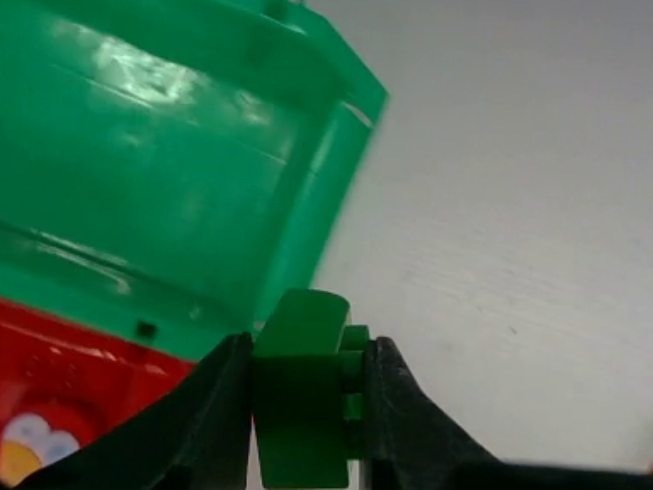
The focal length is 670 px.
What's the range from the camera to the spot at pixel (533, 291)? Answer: 32.9 cm.
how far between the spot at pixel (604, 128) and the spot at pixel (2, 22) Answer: 27.5 cm.
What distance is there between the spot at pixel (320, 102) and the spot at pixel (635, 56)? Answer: 16.7 cm.
